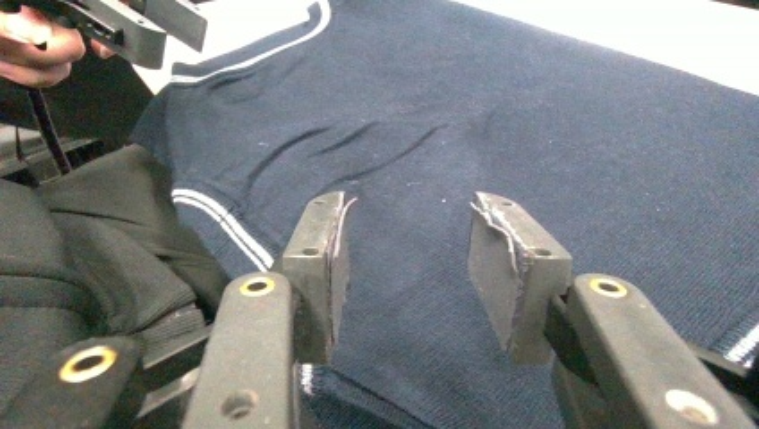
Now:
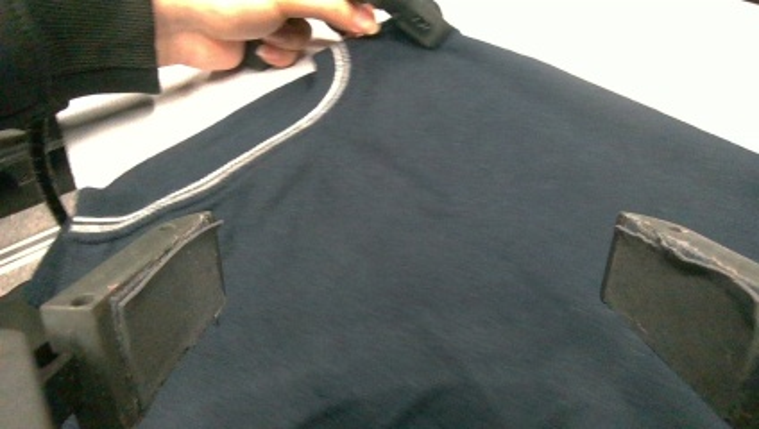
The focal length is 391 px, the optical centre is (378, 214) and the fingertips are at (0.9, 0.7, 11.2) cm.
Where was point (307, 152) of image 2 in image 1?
[305, 51]
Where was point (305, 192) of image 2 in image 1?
[304, 68]
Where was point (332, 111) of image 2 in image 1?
[320, 34]
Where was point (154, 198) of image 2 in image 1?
[215, 70]
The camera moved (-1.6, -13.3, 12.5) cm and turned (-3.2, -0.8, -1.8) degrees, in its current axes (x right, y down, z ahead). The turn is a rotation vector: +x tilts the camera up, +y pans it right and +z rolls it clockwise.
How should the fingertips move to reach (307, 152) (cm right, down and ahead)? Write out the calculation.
In image 1: (305, 51)
Lens distortion: small
Corrected for the turn = (305, 51) rotated by (3.2, 0.8, 1.8) degrees = (314, 23)
Disparity in y = 23 - 152 = -129 px
Pixels from centre = 23 - 214 = -191 px
Depth = (focal length · move down - pixels from centre · move ahead) / disparity = (391 · (-13.3) - (-191) · 12.5) / (-129) = (-5200.3 - (-2387.5)) / (-129) = -2812.8 / (-129) = 21.8 cm
Right of the camera = (x - centre x) · depth / focal length = (307 - 378) · 21.8 / 391 = -4.0 cm
Down from the camera = (y - centre y) · depth / focal length = (152 - 214) · 21.8 / 391 = -3.5 cm
Offset = (right, down, depth) - fingertips = (-4.0, -3.5, 21.8) - (0.9, 0.7, 11.2) = (-4.9, -4.2, 10.6) cm
Between the fingers? no
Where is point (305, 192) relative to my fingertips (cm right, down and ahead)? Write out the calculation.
In image 1: (304, 68)
Lens distortion: small
Corrected for the turn = (304, 68) rotated by (3.2, 0.8, 1.8) degrees = (313, 41)
Disparity in y = 41 - 192 = -151 px
Pixels from centre = 41 - 214 = -173 px
Depth = (focal length · move down - pixels from centre · move ahead) / disparity = (391 · (-13.3) - (-173) · 12.5) / (-151) = (-5200.3 - (-2162.5)) / (-151) = -3037.8 / (-151) = 20.1 cm
Right of the camera = (x - centre x) · depth / focal length = (305 - 378) · 20.1 / 391 = -3.8 cm
Down from the camera = (y - centre y) · depth / focal length = (192 - 214) · 20.1 / 391 = -1.1 cm
Offset = (right, down, depth) - fingertips = (-3.8, -1.1, 20.1) - (0.9, 0.7, 11.2) = (-4.7, -1.8, 8.9) cm
Between the fingers? no
